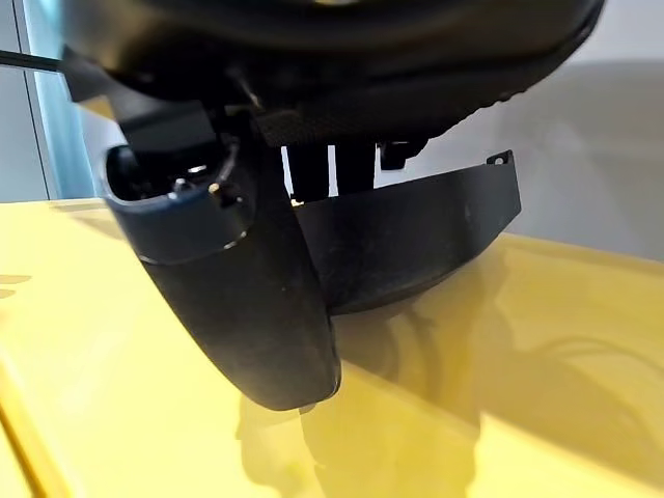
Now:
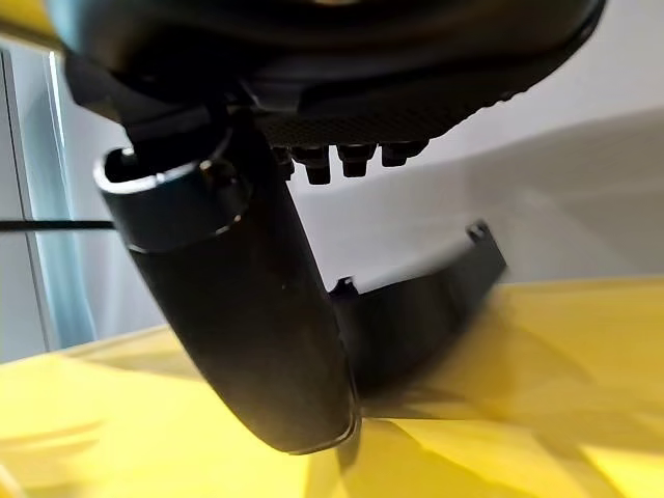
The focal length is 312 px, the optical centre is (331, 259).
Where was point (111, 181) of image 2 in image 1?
on the gripper
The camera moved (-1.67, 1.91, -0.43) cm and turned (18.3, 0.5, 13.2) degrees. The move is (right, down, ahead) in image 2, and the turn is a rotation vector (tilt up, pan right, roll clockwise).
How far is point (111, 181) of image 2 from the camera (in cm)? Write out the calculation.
Same point in image 1: it moves with the camera, so can't triangulate
Depth by eye: about 5.6 cm
